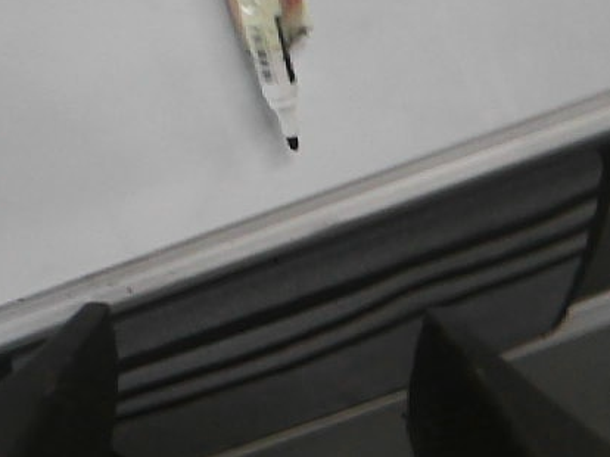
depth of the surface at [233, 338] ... 48.5 centimeters
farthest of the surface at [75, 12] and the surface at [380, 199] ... The surface at [380, 199]
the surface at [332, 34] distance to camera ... 30.1 centimeters
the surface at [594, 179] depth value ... 46.6 centimeters
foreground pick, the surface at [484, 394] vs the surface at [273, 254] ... The surface at [484, 394]
